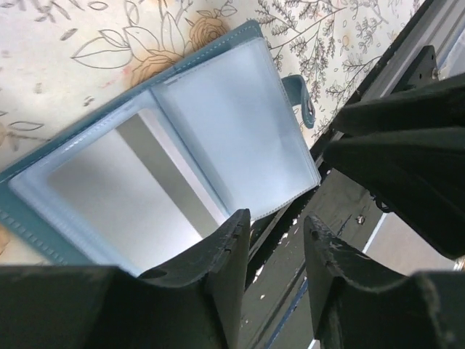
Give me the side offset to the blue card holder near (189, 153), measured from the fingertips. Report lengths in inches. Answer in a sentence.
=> The arm's lateral step to align the jaws with the blue card holder is 1.8 inches left.
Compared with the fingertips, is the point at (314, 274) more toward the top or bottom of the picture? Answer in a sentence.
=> The point at (314, 274) is nearer the bottom of the picture than the fingertips.
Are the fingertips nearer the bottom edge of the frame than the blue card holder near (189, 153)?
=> Yes.
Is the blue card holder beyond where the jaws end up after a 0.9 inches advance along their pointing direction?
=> Yes
